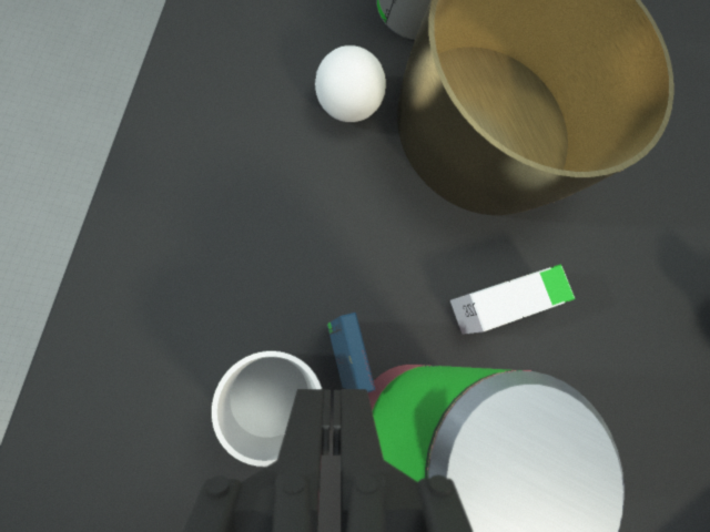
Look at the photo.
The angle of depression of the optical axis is 74°.
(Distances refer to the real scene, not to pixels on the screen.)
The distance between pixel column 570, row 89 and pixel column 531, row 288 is 15.5 centimetres.
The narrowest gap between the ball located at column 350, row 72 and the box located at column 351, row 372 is 12.0 centimetres.
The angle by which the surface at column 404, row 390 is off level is 90°.
